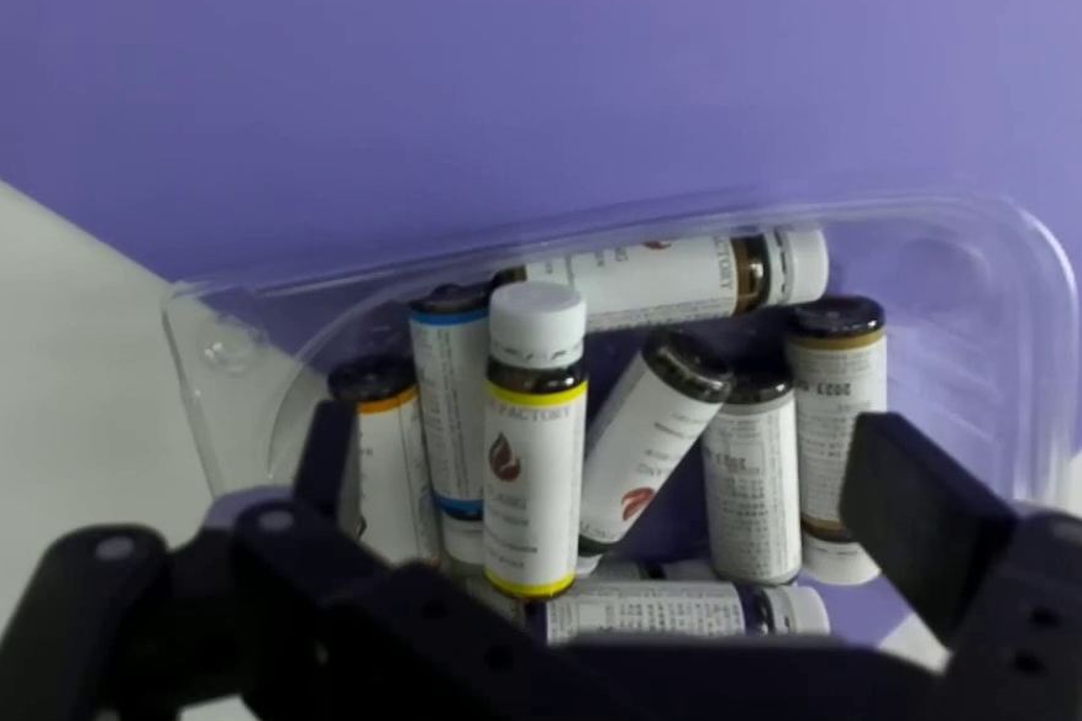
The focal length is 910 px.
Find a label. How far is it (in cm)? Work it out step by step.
Location: (534, 421)
Endpoints: (484, 488), (579, 490)
Span in pixels = sqrt((579 - 484)**2 + (490 - 488)**2) = 95 px
Actual span ~ 2.2 cm
Depth = focal length * actual span / span in pixels = 910 * 2.2 / 95 = 21.1 cm
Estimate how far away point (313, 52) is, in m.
0.221
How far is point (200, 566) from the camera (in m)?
0.114
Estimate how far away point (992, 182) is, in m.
0.234
